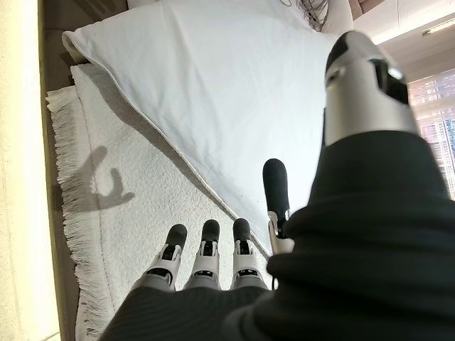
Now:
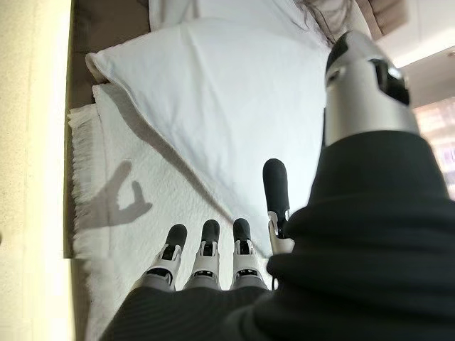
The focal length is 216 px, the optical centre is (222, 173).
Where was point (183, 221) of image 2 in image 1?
[174, 203]
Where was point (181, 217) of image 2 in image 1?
[171, 200]
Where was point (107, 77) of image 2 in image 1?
[87, 57]
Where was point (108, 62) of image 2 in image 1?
[87, 42]
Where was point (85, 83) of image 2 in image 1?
[62, 63]
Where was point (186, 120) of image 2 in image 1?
[173, 104]
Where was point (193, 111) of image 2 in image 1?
[179, 95]
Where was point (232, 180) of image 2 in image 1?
[220, 164]
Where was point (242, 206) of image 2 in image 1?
[229, 188]
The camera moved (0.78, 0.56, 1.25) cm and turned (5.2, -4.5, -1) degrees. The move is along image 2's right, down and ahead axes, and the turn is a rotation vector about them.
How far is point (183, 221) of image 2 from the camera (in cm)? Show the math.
Match in image 1: (174, 203)
Lens distortion: small
With the camera's turn undone = (174, 203) rotated by (-5.2, 4.5, 1) degrees = (190, 222)
Shift in x = 190 - 183 = 7 px, too small to triangulate
Estimated depth ≈ 32.5 cm
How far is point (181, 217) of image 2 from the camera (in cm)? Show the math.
Match in image 1: (171, 200)
Lens distortion: small
With the camera's turn undone = (171, 200) rotated by (-5.2, 4.5, 1) degrees = (187, 219)
Shift in x = 187 - 181 = 6 px, too small to triangulate
Estimated depth ≈ 32.6 cm
